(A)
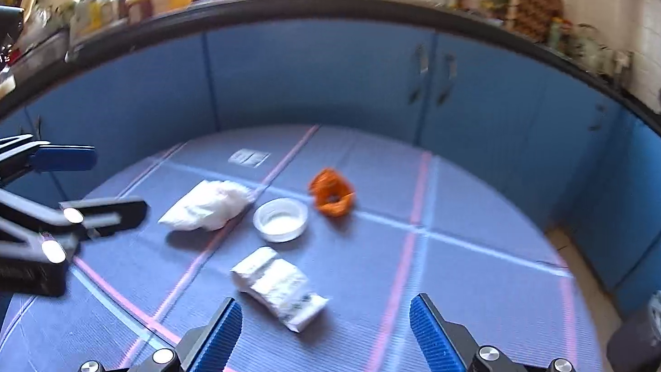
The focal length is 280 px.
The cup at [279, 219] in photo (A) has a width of 4.6 centimetres.
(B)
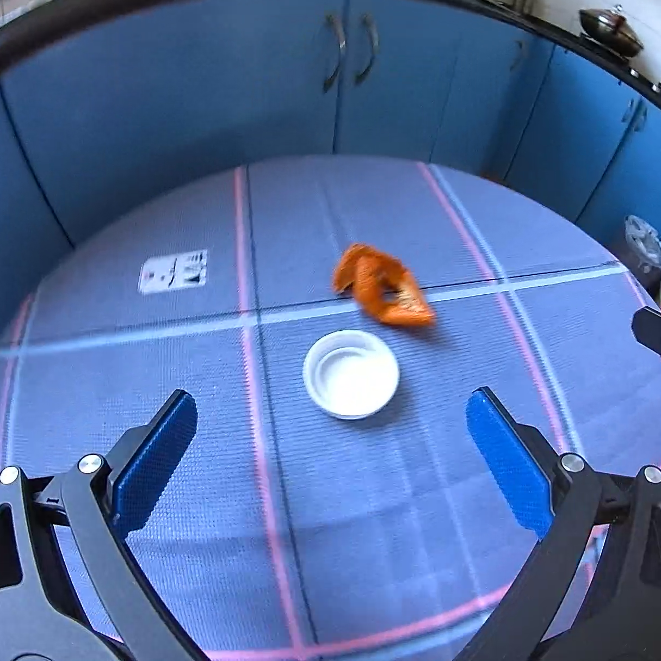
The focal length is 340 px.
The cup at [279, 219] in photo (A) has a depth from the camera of 23.2 centimetres.
